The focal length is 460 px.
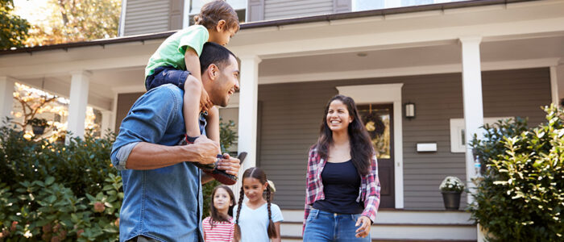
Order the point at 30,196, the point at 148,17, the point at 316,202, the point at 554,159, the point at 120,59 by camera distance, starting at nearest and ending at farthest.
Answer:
1. the point at 316,202
2. the point at 554,159
3. the point at 30,196
4. the point at 120,59
5. the point at 148,17

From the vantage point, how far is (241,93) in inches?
275

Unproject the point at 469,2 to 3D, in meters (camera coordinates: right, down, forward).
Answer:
(2.34, -1.48, 5.80)

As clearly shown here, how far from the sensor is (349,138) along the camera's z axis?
3162 millimetres

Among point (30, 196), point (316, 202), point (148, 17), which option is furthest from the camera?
point (148, 17)

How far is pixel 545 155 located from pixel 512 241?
943 mm

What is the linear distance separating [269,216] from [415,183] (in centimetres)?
495

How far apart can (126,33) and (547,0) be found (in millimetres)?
7842

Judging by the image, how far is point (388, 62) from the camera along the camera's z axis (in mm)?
8156

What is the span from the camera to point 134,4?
32.9ft

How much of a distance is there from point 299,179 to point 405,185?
195 cm

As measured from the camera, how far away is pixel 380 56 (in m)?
7.80

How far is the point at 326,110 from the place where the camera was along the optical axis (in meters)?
3.34

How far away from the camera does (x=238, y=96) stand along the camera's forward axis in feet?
30.7

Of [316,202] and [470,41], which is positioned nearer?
[316,202]

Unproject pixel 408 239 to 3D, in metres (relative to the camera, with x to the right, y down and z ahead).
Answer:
(1.59, 1.49, 5.84)

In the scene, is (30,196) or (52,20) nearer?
(30,196)

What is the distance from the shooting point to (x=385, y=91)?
848cm

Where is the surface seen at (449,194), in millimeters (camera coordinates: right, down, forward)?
(2462, 1081, 6812)

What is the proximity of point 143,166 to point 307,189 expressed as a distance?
1917mm

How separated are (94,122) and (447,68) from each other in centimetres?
1264

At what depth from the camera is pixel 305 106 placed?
8984mm

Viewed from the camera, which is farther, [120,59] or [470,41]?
[120,59]
